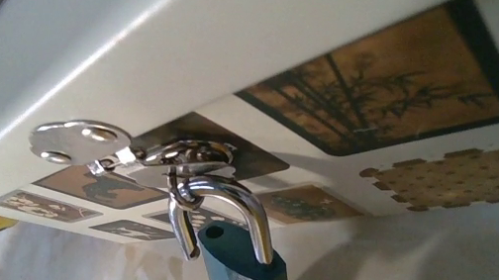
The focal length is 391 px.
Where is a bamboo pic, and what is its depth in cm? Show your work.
Pixel: (376, 90)
Endpoints: (303, 136), (498, 53)
Size in pixels = √((498 - 303)² + (136 - 53)²) = 212 px
Physical size ≈ 3.0 cm
Depth = focal length · physical size / size in pixels = 391 · 3.0 / 212 = 5.5 cm
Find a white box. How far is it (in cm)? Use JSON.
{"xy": [157, 21], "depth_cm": 4.6}
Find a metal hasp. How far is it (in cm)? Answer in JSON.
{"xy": [103, 142], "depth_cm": 7.5}
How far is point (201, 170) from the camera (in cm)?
8.0
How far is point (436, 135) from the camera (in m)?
0.063
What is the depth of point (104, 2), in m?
0.053
